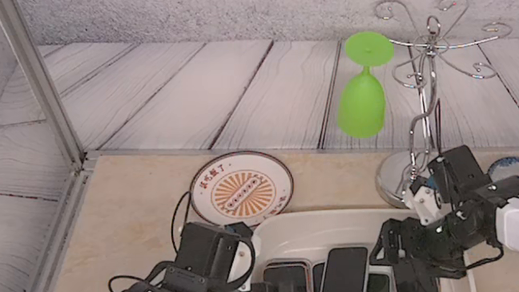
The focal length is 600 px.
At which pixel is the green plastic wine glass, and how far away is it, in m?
(361, 113), 0.997 m
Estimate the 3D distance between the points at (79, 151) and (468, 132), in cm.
80.7
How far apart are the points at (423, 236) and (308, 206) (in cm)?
33.6
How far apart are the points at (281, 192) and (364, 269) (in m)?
0.27
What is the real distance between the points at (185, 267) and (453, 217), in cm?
36.3
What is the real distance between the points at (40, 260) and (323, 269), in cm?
54.7
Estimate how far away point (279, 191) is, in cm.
116.2
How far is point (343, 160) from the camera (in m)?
1.23
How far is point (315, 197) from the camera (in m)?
1.18
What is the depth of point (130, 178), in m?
1.22
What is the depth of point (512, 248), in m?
0.69
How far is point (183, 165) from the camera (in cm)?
123.1
